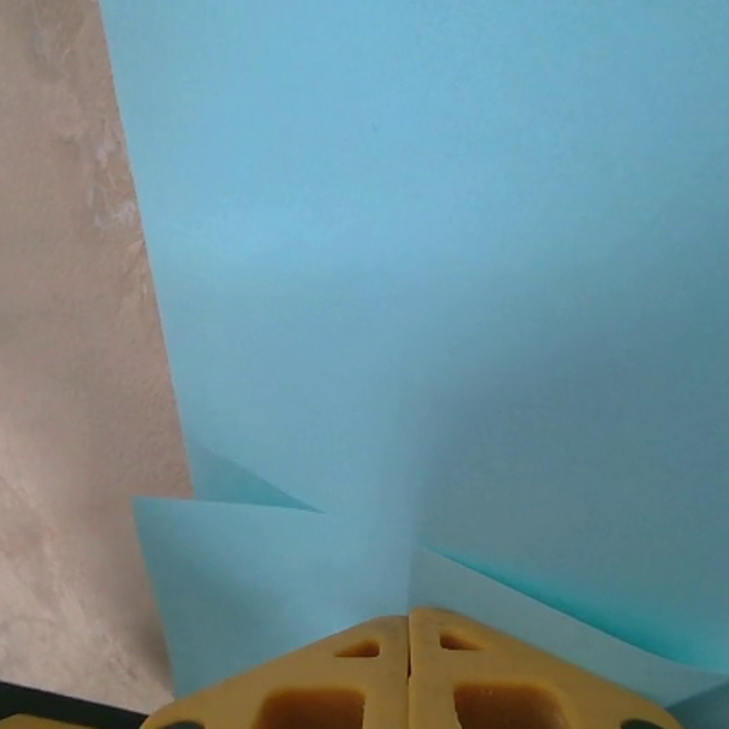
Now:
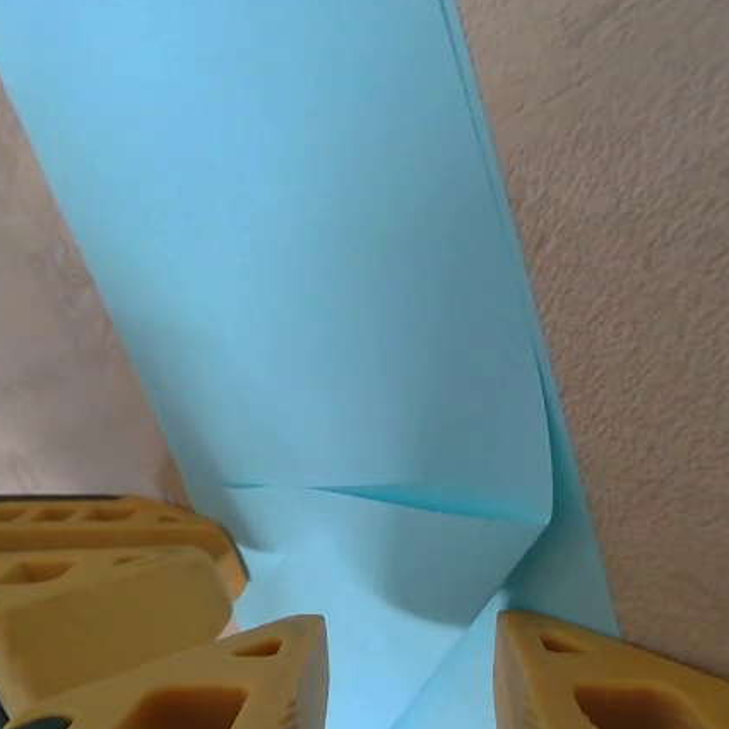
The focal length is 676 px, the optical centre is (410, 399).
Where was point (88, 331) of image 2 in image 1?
[114, 250]
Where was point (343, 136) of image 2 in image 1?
[614, 144]
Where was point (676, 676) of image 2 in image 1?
on the gripper
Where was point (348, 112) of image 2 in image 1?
[636, 117]
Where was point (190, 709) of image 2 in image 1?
on the gripper
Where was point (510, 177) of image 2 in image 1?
out of view
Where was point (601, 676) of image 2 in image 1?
on the gripper
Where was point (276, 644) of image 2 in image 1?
on the gripper
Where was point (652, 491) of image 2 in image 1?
out of view
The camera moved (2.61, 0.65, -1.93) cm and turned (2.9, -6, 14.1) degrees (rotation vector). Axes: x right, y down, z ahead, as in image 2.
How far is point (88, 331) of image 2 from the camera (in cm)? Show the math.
In image 1: (114, 250)
Lens distortion: small
Without the rotation = (114, 250) rotated by (-2.9, 6, -14.1) degrees = (175, 355)
Parallax in x = 175 - 88 = 87 px
Pixels from centre = 175 - 410 = -235 px
Depth = (focal length × move right - pixels from centre × move ahead) / parallax = (676 × 2.61 - (-235) × (-1.93)) / 87 = (1764.36 - 453.55) / 87 = 1310.81 / 87 = 15.1 cm
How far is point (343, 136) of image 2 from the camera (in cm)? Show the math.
In image 1: (614, 144)
Lens distortion: small
Without the rotation = (614, 144) rotated by (-2.9, 6, -14.1) degrees = (622, 124)
Parallax in x = 622 - 343 = 279 px
Pixels from centre = 622 - 410 = 212 px
Depth = (focal length × move right - pixels from centre × move ahead) / parallax = (676 × 2.61 - 212 × (-1.93)) / 279 = (1764.36 - (-409.16)) / 279 = 2173.52 / 279 = 7.8 cm
